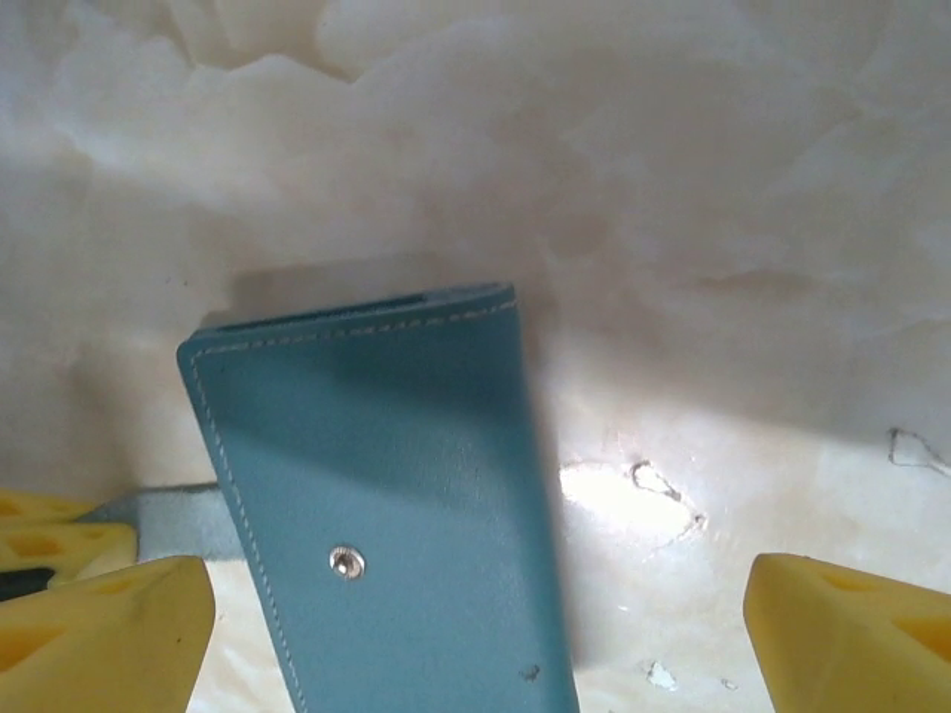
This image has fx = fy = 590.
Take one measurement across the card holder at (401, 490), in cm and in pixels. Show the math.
Real size ≈ 6.8 cm
Edge pixels: (241, 543), (546, 495)
Apparent size = sqrt((546 - 241)^2 + (543 - 495)^2) = 309 px
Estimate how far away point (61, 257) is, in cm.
13.9
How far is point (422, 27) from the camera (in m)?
0.111
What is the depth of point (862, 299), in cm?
11.2
